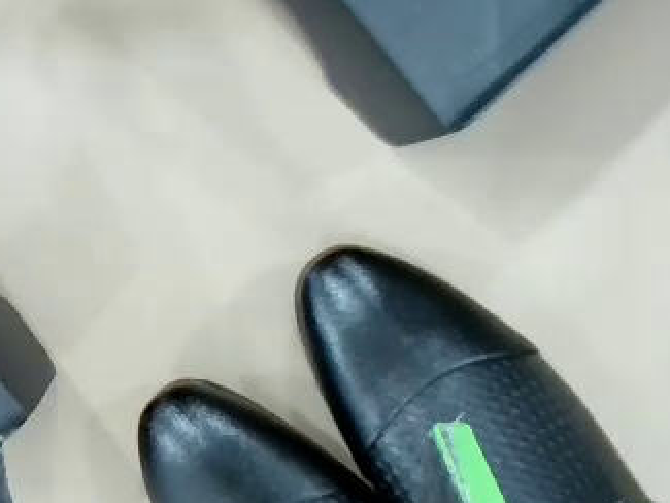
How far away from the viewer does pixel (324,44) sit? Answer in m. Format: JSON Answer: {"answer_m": 0.294}
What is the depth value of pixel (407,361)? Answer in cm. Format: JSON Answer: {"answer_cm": 26.9}
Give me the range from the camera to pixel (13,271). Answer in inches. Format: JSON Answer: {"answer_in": 12.0}
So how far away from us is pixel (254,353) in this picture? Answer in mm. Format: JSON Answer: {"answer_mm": 307}
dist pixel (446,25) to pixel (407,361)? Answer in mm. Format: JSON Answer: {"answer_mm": 121}
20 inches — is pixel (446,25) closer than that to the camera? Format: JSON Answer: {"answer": true}
